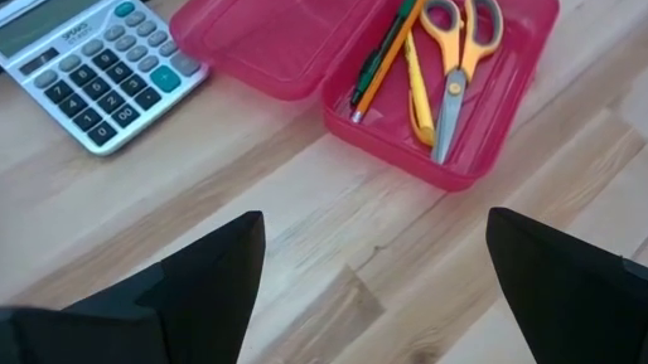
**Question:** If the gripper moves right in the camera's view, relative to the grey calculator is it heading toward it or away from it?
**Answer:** away from it

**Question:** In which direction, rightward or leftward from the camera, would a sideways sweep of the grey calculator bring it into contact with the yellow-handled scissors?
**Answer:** rightward

